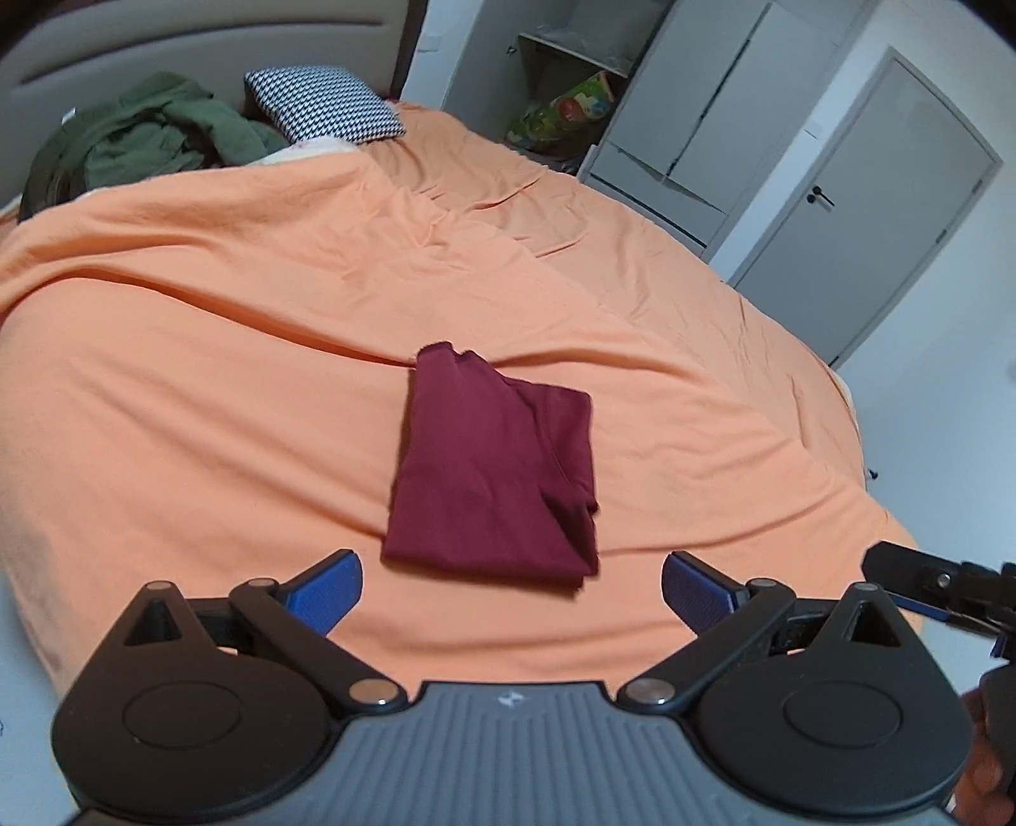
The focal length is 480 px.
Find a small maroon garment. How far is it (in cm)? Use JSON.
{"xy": [496, 470], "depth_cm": 46.6}
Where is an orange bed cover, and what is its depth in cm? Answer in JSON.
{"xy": [190, 394], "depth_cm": 32.6}
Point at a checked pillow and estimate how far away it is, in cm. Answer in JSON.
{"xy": [324, 110], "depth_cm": 101.0}
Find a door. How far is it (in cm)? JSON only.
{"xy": [863, 210], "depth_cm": 184.9}
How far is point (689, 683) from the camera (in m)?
0.06
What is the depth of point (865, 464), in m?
2.25
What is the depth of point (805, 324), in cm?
243.9
